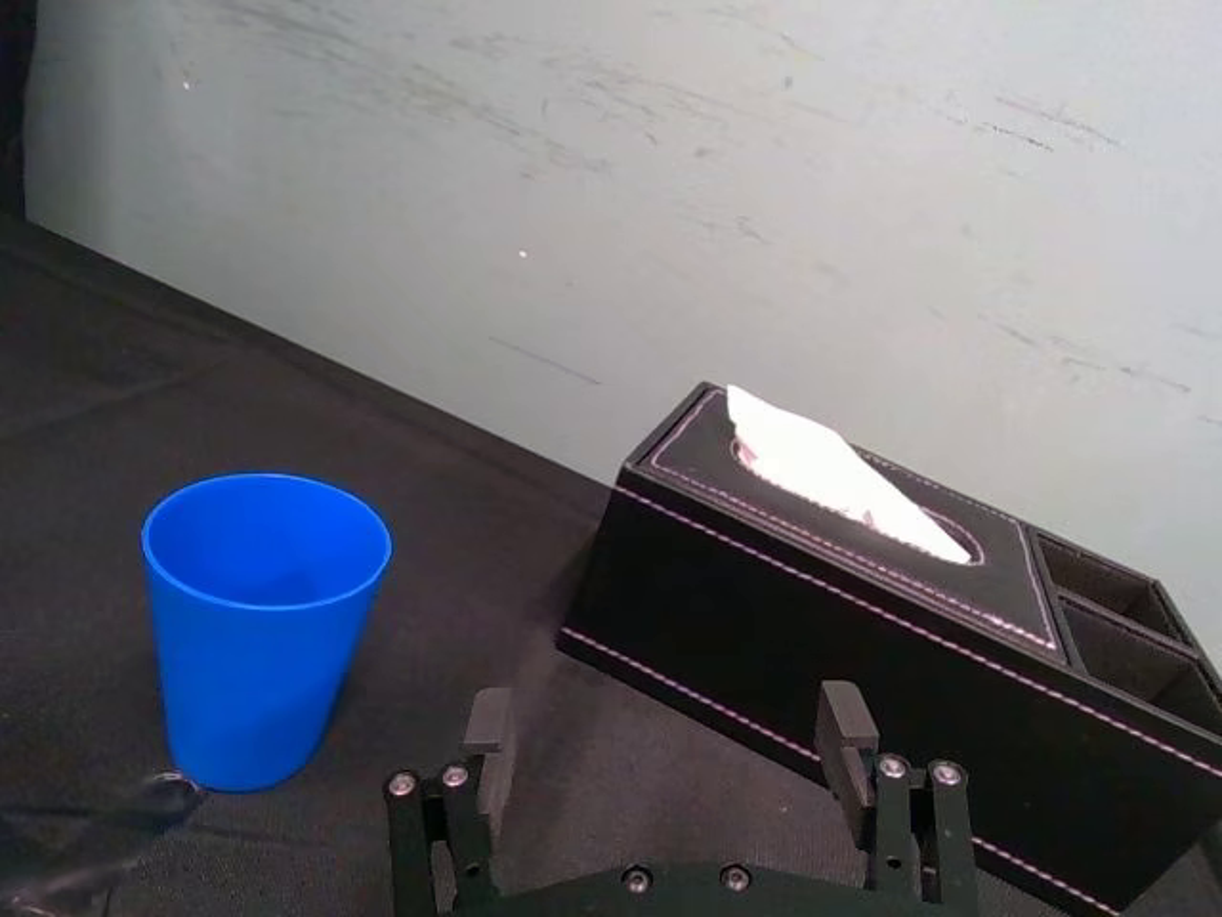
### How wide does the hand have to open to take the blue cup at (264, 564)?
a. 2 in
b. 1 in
a. 2 in

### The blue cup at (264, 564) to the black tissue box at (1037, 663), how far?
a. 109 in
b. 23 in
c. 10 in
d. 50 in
c. 10 in

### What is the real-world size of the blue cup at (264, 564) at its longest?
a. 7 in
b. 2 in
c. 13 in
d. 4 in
d. 4 in

